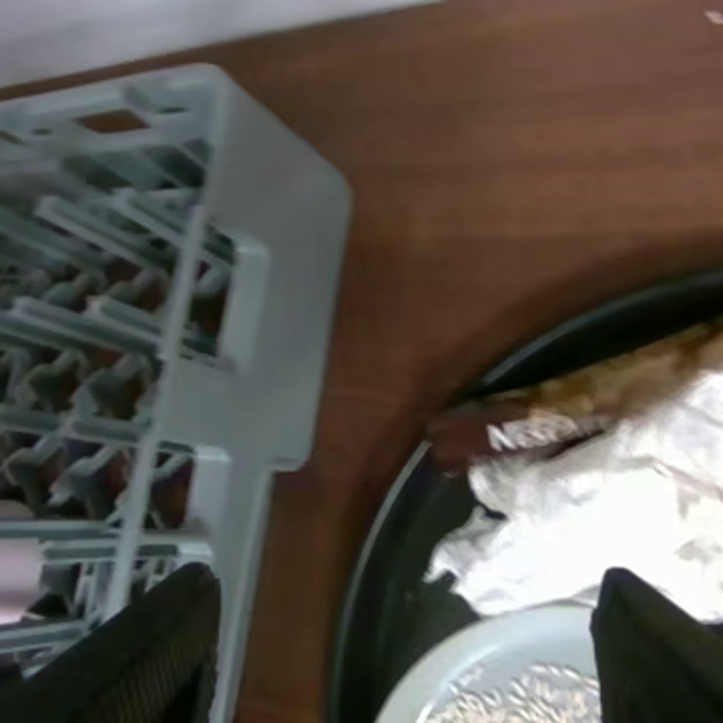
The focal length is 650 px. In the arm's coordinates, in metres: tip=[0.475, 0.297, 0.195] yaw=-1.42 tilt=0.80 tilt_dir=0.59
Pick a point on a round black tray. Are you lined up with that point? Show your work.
Round black tray: at (400, 613)
Where the gripper would land if it went straight down: (581, 566)
Gap right in the picture ≈ -0.087 m
Gap up in the picture ≈ -0.022 m
Picture right, in the arm's axes = (cos(yaw), sin(yaw)) = (cos(-1.42), sin(-1.42)) = (0.150, -0.989)
Picture up, in the arm's axes = (-sin(yaw), cos(yaw)) = (0.989, 0.150)
Move = gap right × picture right + gap up × picture up = -0.087 × (0.150, -0.989) + (-0.022) × (0.989, 0.150) = (-0.035, 0.083) m
Goal = tip + move = (0.475, 0.297) + (-0.035, 0.083) = (0.440, 0.380) m
Distance to move = √((-0.035)² + 0.083²) = 0.090 m
Lined up (within 0.02 m)? 0.090 ≥ 0.02, so no
